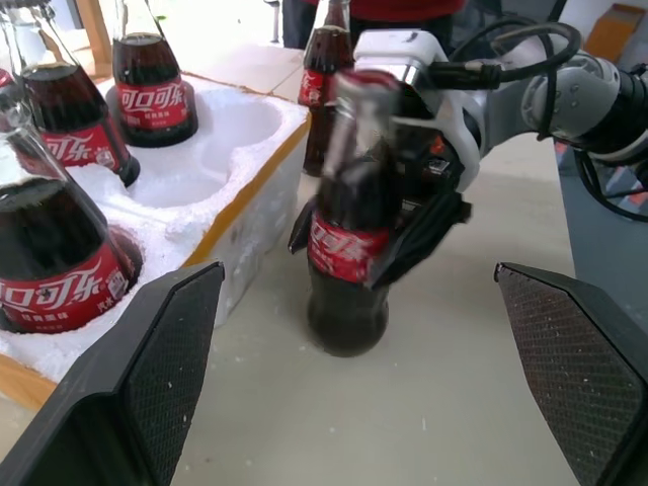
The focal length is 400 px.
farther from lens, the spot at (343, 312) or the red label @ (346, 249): the spot at (343, 312)
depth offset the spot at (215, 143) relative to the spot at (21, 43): 110 millimetres
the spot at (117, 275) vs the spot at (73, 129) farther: the spot at (73, 129)
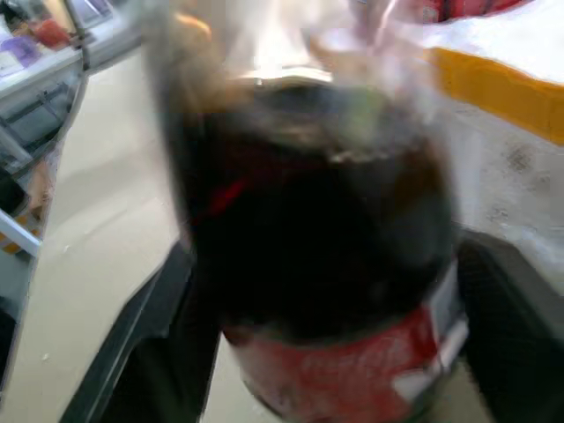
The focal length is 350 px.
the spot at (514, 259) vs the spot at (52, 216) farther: the spot at (52, 216)
